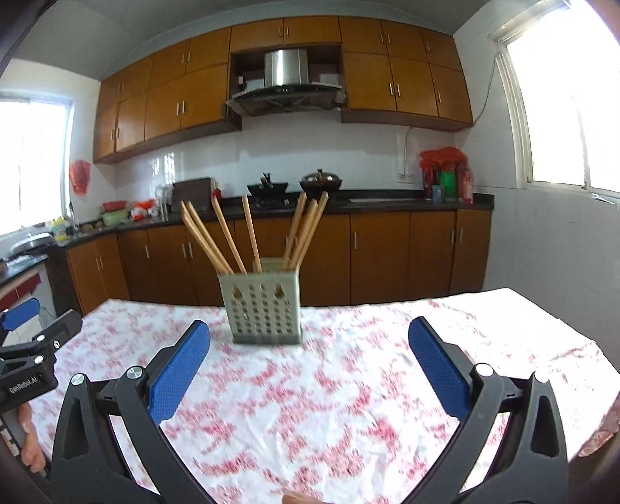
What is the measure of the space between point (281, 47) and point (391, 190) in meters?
1.564

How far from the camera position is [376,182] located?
1980mm

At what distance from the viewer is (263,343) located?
40.5cm

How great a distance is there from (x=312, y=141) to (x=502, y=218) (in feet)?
5.491

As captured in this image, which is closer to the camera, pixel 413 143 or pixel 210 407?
pixel 210 407

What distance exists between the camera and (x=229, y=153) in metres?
1.939

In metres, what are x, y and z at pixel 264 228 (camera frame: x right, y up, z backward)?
(-0.287, 0.153, -1.520)

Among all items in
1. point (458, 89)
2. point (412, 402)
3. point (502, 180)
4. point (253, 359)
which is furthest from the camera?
point (458, 89)

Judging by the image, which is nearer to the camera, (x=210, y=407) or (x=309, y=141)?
(x=210, y=407)

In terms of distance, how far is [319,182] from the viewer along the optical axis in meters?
1.621

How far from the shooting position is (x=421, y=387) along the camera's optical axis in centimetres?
27.2

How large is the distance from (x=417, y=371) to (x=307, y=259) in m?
1.282

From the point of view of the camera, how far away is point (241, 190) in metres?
2.014

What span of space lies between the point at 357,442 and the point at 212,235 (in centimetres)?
154.1

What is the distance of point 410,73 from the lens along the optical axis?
4.558ft

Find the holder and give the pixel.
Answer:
(264, 310)

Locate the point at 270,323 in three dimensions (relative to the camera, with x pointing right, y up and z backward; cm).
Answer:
(-6.7, -12.2, -39.4)

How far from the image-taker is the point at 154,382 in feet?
0.197
